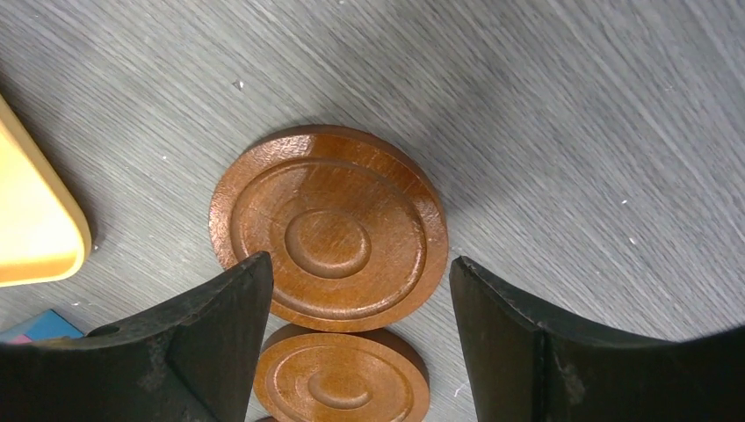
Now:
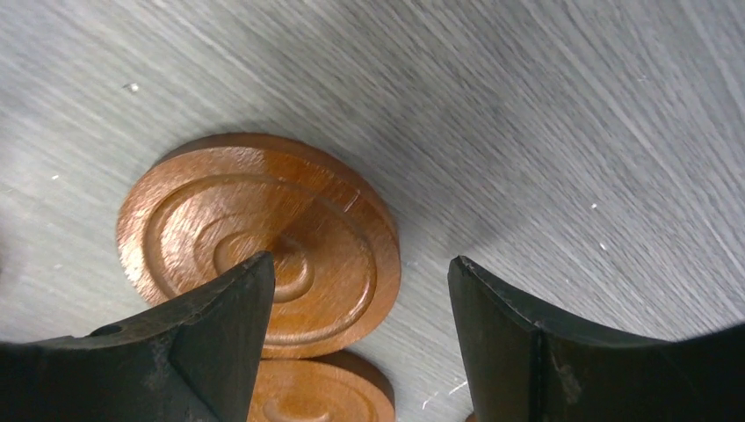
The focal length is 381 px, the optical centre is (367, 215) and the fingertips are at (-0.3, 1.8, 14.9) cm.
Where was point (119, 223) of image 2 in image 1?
[212, 198]
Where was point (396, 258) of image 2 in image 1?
[444, 240]
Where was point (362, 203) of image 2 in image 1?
[419, 188]
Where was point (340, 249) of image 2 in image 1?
[396, 229]
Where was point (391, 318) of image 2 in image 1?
[432, 300]
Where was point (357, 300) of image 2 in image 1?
[405, 279]
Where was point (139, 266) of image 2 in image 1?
[222, 237]
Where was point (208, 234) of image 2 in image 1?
[284, 210]
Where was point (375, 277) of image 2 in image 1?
[424, 257]
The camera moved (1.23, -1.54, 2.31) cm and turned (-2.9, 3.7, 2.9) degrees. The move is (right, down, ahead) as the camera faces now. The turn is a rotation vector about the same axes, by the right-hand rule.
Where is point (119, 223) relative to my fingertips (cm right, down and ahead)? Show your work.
Match in image 1: (212, 198)
Lens distortion: small
Corrected for the turn = (212, 198) rotated by (2.9, -3.7, -2.9) degrees = (181, 187)
Disparity in x = 181 − 119 = 62 px
Pixels from centre = 181 − 367 = -186 px
Depth = (focal length × move right − pixels from centre × move ahead) ÷ disparity = (381 × 1.23 − (-186) × 2.31) ÷ 62 = (468.63 − (-429.66)) ÷ 62 = 898.29 ÷ 62 = 14.5 cm
Right of the camera = (x − centre x) × depth ÷ focal length = (119 − 367) × 14.5 ÷ 381 = -9.4 cm
Down from the camera = (y − centre y) × depth ÷ focal length = (223 − 215) × 14.5 ÷ 381 = 0.3 cm
Offset = (right, down, depth) − fingertips = (-9.4, 0.3, 14.5) − (-0.3, 1.8, 14.9) = (-9.1, -1.5, -0.4) cm
Between the fingers? no
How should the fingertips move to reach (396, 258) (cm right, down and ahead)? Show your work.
Match in image 1: (444, 240)
Lens distortion: small
Corrected for the turn = (444, 240) rotated by (2.9, -3.7, -2.9) degrees = (419, 217)
Disparity in y = 217 − 258 = -41 px
Pixels from centre = 217 − 215 = 2 px
Depth = (focal length × move down − pixels from centre × move ahead) ÷ disparity = (381 × (-1.54) − 2 × 2.31) ÷ (-41) = (-586.74 − 4.62) ÷ (-41) = -591.36 ÷ (-41) = 14.4 cm
Right of the camera = (x − centre x) × depth ÷ focal length = (396 − 367) × 14.4 ÷ 381 = 1.1 cm
Down from the camera = (y − centre y) × depth ÷ focal length = (258 − 215) × 14.4 ÷ 381 = 1.6 cm
Offset = (right, down, depth) − fingertips = (1.1, 1.6, 14.4) − (-0.3, 1.8, 14.9) = (1.4, -0.2, -0.5) cm
Between the fingers? yes
